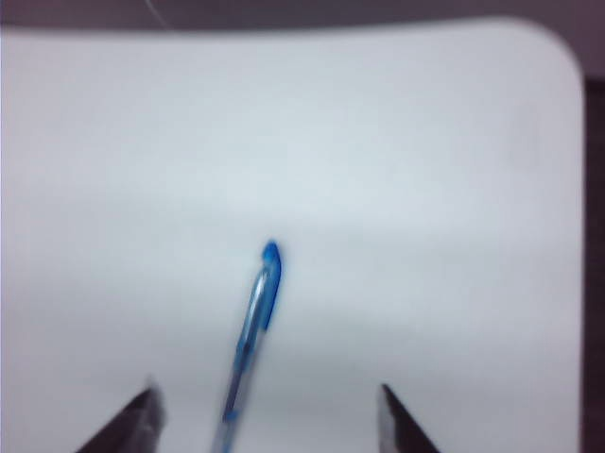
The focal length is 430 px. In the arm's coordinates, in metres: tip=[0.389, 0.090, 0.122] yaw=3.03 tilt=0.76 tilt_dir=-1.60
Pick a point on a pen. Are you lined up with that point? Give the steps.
Pen: pixel (263, 294)
Going straight down, the gripper lands at: (314, 343)
Gap right in the image ≈ -0.031 m
Gap up in the image ≈ 0.028 m
Image right, in the arm's axes = (cos(yaw), sin(yaw)) = (cos(3.03), sin(3.03)) = (-0.994, 0.111)
Image up, in the arm's axes = (-sin(yaw), cos(yaw)) = (-0.111, -0.994)
Move = gap right · image right + gap up · image up = -0.031 · (-0.994, 0.111) + 0.028 · (-0.111, -0.994) = (0.028, -0.031) m
Goal = tip + move = (0.389, 0.090) + (0.028, -0.031) = (0.417, 0.059) m
Distance to move = √(0.028² + (-0.031)²) = 0.042 m
Lined up (within 0.02 m)? 0.042 ≥ 0.02, so no
